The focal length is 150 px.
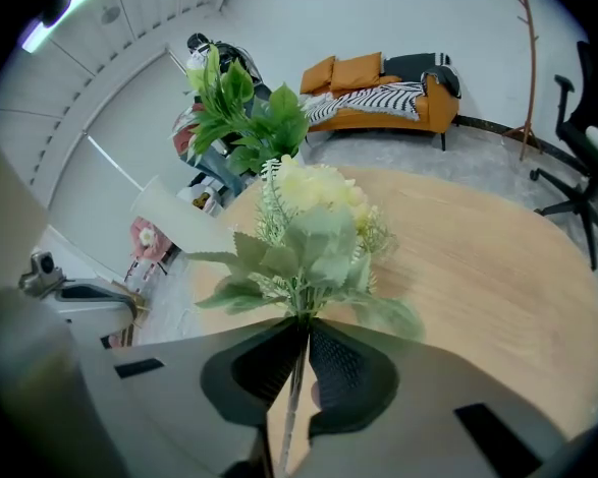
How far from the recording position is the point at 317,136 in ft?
6.12

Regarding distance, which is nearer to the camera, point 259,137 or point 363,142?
point 259,137

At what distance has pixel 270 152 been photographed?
0.23 meters

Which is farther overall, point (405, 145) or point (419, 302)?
point (405, 145)

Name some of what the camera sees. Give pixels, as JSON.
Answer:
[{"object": "flowers", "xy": [312, 224]}]

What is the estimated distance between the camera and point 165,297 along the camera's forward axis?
1638 mm

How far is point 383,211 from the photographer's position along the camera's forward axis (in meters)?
0.23

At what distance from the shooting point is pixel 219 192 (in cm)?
241.7

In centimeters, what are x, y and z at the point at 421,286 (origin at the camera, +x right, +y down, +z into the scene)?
(14.6, 5.6, 14.9)

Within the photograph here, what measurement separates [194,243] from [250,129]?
230 millimetres

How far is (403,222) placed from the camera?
0.20 m

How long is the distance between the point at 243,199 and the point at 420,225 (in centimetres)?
54.4

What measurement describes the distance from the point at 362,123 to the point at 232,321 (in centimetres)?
154.0

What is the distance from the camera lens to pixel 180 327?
44.14 inches

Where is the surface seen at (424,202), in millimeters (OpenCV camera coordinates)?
(199, -59, 200)

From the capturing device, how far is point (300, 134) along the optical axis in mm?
256

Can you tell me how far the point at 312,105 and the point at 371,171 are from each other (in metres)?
1.85

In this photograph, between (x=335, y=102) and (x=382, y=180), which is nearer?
(x=382, y=180)
